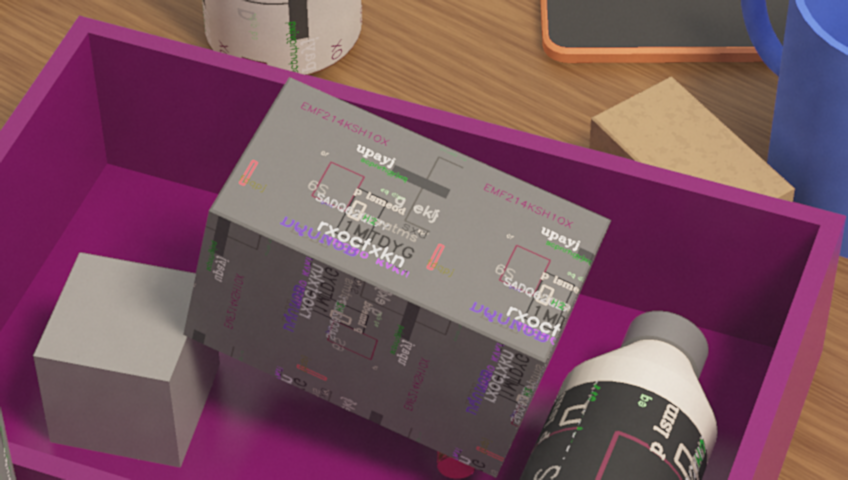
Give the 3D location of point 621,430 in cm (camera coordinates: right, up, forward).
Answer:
(6.6, -6.3, 83.5)

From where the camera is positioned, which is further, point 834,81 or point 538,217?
point 834,81

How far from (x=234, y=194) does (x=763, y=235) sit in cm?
19.8

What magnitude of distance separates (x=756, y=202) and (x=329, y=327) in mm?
163

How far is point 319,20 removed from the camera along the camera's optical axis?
101.7 cm

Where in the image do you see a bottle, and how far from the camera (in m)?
(632, 410), 0.842 m

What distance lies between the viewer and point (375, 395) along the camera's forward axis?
2.826 feet

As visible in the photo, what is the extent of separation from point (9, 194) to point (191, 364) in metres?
0.097

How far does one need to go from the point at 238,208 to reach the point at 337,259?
0.037 metres

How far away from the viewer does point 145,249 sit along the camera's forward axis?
0.974 metres

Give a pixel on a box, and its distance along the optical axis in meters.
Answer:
[390, 275], 0.818 meters

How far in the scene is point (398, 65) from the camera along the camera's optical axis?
1046 mm

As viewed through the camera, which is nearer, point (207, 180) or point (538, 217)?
point (538, 217)

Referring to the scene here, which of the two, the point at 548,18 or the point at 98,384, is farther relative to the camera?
the point at 548,18

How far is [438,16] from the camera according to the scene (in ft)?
3.497

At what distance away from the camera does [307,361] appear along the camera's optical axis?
0.862m

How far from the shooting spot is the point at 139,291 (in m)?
0.894

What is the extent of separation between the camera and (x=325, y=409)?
3.021 feet

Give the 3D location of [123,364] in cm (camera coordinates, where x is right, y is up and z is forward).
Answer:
(-10.4, -4.3, 87.2)
